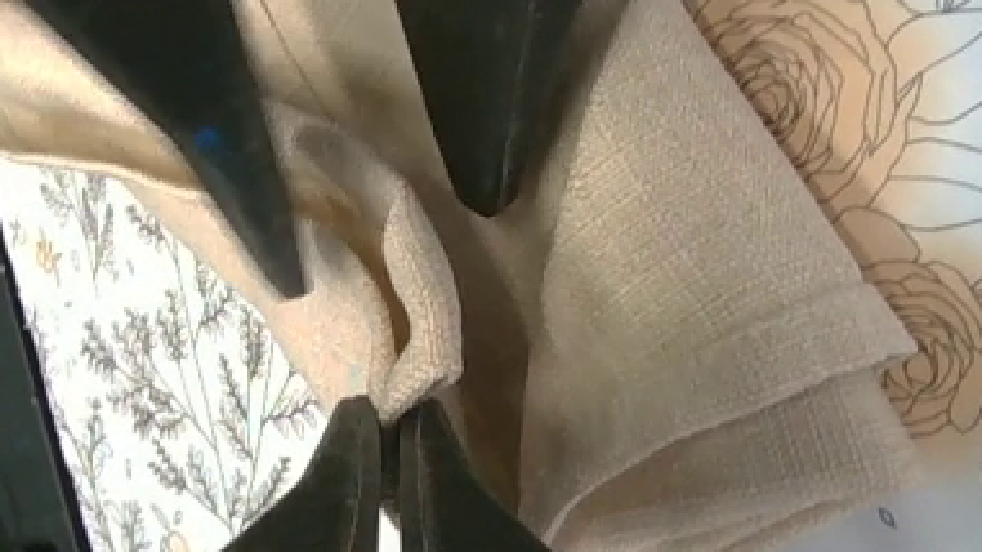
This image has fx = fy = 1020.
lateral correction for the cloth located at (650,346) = right
